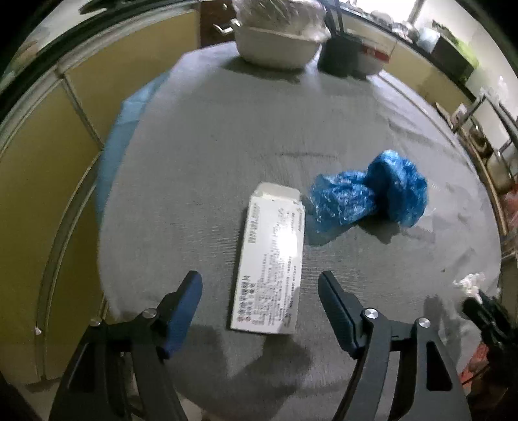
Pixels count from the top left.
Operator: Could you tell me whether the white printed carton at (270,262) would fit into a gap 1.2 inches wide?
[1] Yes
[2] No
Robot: [2]
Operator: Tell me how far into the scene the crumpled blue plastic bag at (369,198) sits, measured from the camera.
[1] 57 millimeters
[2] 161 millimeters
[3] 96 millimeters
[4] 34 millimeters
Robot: [2]
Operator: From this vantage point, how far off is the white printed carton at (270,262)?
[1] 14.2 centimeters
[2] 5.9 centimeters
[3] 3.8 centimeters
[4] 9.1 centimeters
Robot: [1]
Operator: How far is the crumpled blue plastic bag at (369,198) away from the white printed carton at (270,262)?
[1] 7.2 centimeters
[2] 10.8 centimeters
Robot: [2]
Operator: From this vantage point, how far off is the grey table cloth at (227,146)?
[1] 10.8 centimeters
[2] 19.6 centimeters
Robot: [2]
